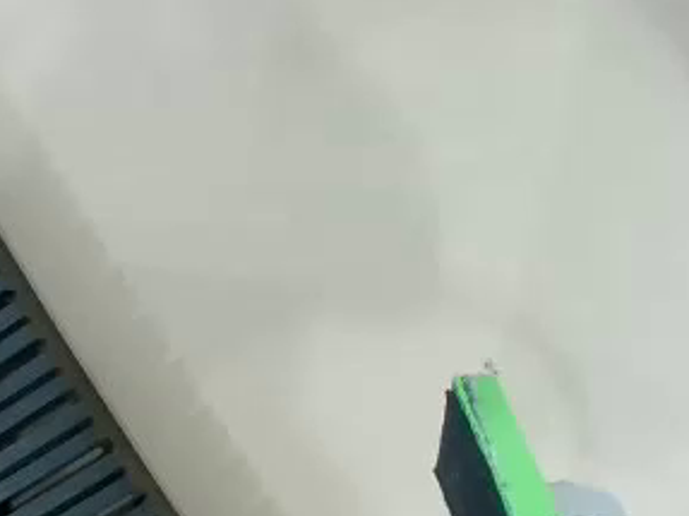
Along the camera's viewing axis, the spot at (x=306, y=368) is 24.4 cm out.
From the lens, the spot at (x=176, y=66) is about 24.3 cm away.
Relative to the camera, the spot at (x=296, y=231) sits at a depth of 24.4 cm.
